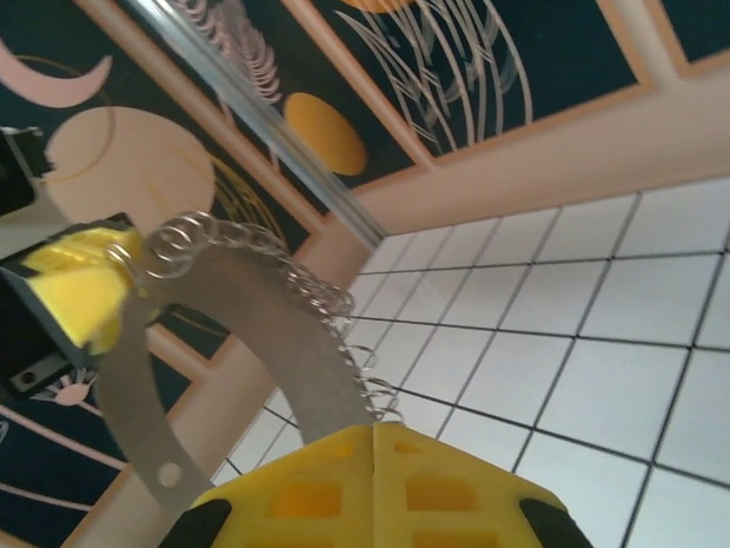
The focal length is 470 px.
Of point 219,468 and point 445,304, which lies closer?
point 445,304

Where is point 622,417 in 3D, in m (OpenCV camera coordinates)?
(0.201, 0.112, 0.359)

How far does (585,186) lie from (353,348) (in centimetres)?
39.7

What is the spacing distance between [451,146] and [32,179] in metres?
0.55

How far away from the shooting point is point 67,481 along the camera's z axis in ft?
2.26

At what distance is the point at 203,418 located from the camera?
2.604ft

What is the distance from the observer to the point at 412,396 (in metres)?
0.55

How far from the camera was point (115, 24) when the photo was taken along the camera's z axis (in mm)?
750

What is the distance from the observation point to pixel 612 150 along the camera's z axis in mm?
529

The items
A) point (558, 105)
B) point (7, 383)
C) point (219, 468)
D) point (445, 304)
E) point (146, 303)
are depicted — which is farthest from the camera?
point (219, 468)

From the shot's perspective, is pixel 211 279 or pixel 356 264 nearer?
pixel 211 279

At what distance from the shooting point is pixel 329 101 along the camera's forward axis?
2.462 ft

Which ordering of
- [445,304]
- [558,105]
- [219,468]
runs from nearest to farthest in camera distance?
1. [558,105]
2. [445,304]
3. [219,468]

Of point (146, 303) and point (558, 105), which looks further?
point (558, 105)

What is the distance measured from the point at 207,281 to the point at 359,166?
2.195 feet

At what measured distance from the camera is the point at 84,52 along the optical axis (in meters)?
0.73

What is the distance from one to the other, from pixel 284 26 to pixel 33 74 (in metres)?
0.38

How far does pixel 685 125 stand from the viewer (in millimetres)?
462

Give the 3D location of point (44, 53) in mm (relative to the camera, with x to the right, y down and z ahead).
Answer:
(-485, -333, 698)

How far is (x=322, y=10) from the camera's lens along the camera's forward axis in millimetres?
609

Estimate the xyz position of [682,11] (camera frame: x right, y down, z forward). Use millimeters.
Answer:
(269, -222, 393)

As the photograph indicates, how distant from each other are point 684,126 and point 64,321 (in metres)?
0.55

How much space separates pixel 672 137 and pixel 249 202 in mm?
656
